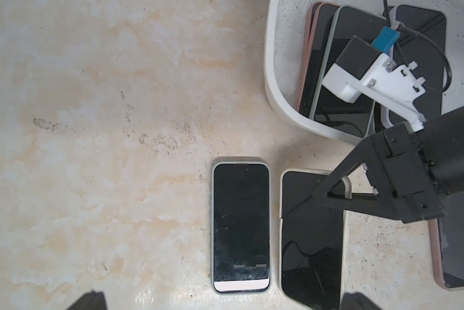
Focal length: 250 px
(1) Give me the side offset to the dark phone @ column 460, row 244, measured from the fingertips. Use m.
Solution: Right 0.325 meters
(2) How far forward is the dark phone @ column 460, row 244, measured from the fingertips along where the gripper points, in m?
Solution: 0.185 meters
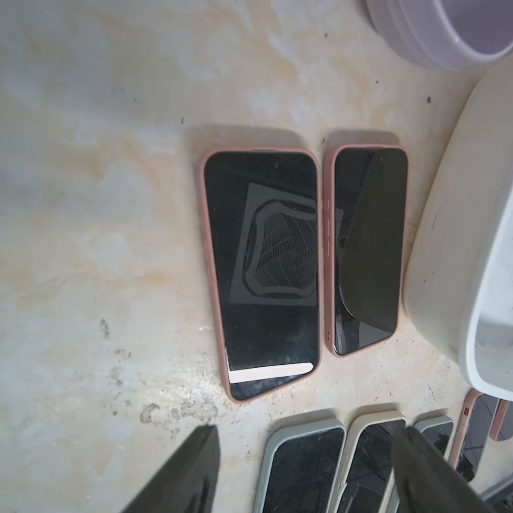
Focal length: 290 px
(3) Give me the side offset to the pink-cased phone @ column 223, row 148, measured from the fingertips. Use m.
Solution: Left 0.039 meters
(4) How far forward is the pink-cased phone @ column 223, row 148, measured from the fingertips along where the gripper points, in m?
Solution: 0.102 meters
